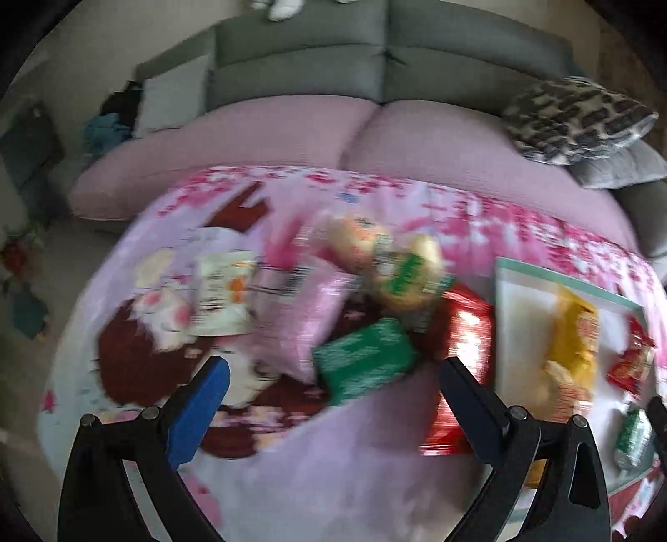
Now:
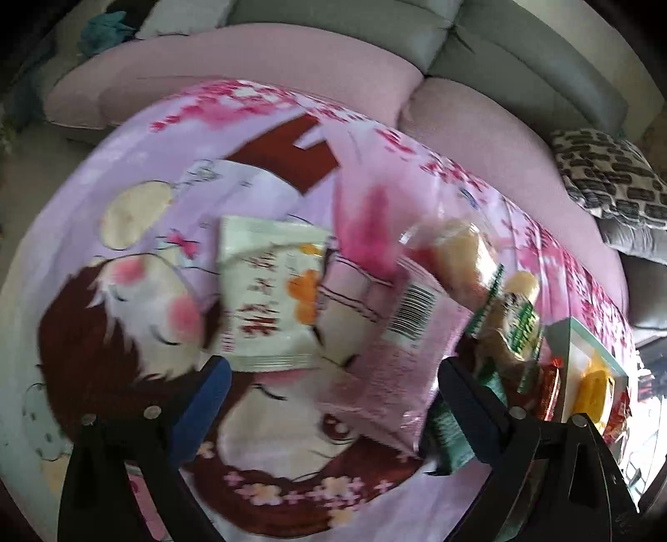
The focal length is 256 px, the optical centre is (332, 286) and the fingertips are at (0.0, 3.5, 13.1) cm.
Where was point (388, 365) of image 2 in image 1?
[273, 314]
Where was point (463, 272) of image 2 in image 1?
[345, 249]
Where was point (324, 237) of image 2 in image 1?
[254, 256]
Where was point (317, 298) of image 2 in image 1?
[248, 291]
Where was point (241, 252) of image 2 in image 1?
[205, 274]
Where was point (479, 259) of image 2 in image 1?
[354, 237]
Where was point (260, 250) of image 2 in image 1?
[214, 271]
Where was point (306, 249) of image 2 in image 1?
[240, 264]
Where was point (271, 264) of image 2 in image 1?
[219, 276]
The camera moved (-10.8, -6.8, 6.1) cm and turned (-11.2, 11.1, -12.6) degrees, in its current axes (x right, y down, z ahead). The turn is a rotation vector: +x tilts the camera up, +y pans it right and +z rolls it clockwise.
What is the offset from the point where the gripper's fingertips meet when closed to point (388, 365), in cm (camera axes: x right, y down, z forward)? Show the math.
In image 1: (273, 314)
Lens distortion: small
With the camera's turn undone = (273, 314) rotated by (11.2, -11.1, 12.6) degrees = (218, 244)
Disparity in x = 218 - 388 = -170 px
Pixels from centre = 218 - 332 = -114 px
Depth = (focal length · move right - pixels from centre · move ahead) / disparity = (256 · (-10.8) - (-114) · 6.1) / (-170) = (-2764.8 - (-695.4)) / (-170) = -2069.4 / (-170) = 12.2 cm
Right of the camera ≈ 2.8 cm
Down from the camera ≈ 3.9 cm
From the fingertips = (right, down, depth) - fingertips = (2.8, 3.9, 12.2) - (0.0, 3.5, 13.1) = (2.8, 0.4, -0.9) cm
Would closing now pinch that exact spot? maybe
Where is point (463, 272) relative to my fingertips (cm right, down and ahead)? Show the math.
In image 1: (345, 249)
Lens distortion: too large to triangulate
Estimated depth ≈ 15.7 cm
Right of the camera ≈ 8.9 cm
Down from the camera ≈ -1.0 cm
From the fingertips = (right, down, depth) - fingertips = (8.9, -1.0, 15.7) - (0.0, 3.5, 13.1) = (8.9, -4.5, 2.6) cm
Would closing now pinch that exact spot? no
